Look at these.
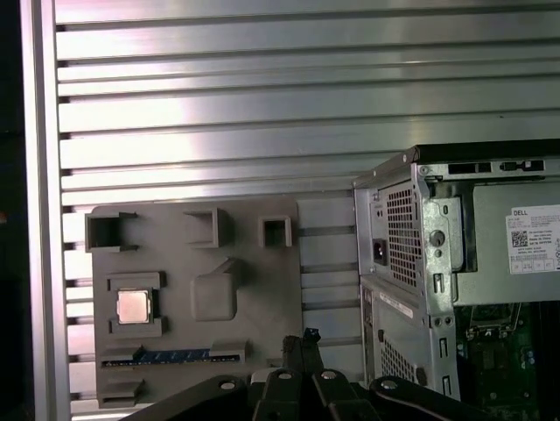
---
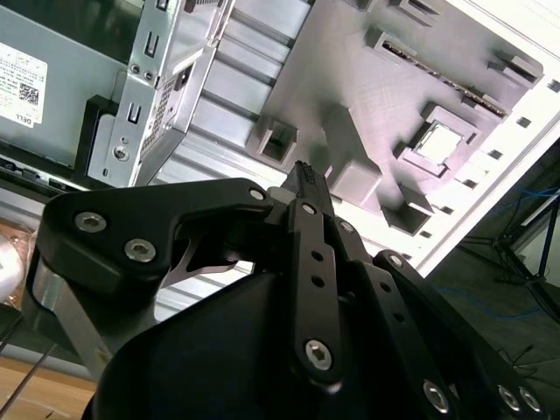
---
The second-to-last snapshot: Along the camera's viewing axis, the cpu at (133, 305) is 35.2 cm out.
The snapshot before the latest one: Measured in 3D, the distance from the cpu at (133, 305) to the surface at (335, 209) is 23.3 cm.
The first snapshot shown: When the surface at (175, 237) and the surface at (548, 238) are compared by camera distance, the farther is the surface at (175, 237).
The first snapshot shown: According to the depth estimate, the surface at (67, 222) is 37.4 cm from the camera.
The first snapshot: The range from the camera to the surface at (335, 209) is 37.9 cm.
